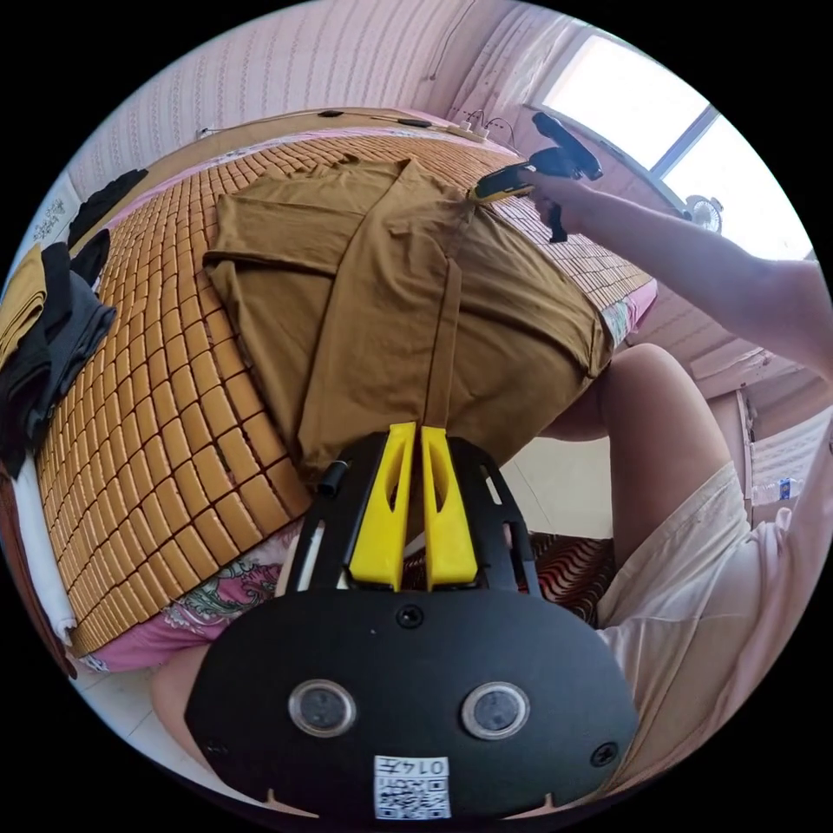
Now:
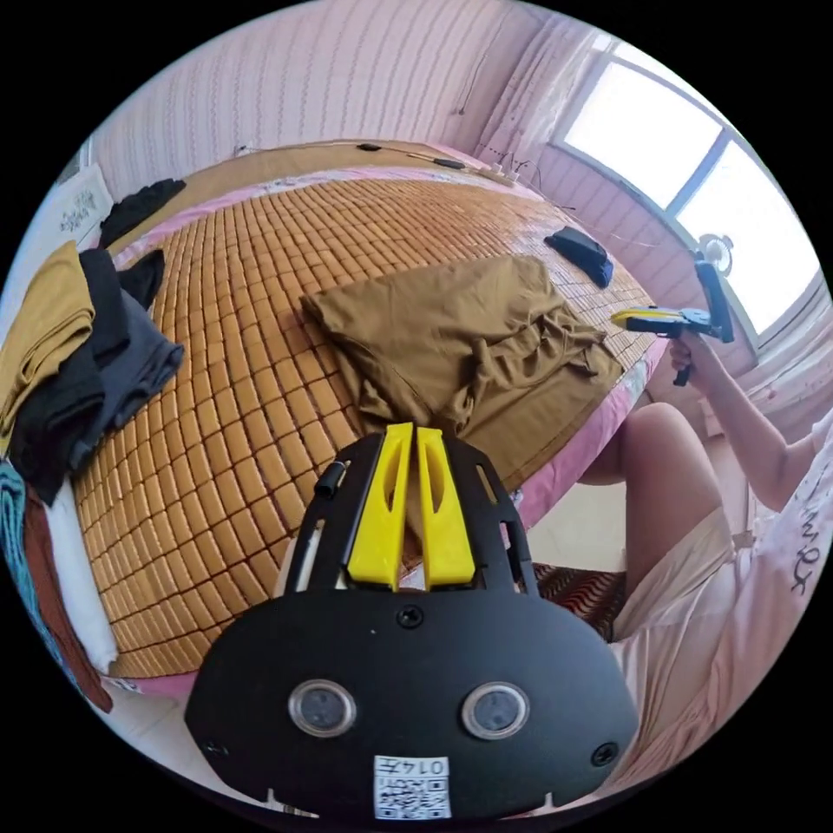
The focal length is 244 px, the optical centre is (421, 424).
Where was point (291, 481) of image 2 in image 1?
[178, 419]
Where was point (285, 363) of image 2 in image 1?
[191, 303]
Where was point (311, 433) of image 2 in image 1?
[200, 366]
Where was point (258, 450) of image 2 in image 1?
[155, 392]
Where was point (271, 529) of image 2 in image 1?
[159, 474]
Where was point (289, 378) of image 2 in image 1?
[191, 317]
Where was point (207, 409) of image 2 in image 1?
[124, 361]
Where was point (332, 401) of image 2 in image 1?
[226, 331]
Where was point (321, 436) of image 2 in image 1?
[209, 369]
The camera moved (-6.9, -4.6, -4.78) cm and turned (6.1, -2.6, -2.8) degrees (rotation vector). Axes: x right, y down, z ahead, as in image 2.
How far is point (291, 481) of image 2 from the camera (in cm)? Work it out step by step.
Match in image 1: (178, 419)
Lens distortion: too large to triangulate
Depth ≈ 18.7 cm
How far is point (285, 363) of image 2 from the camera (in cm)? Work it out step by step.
Match in image 1: (191, 303)
Lens distortion: too large to triangulate
Depth ≈ 22.0 cm
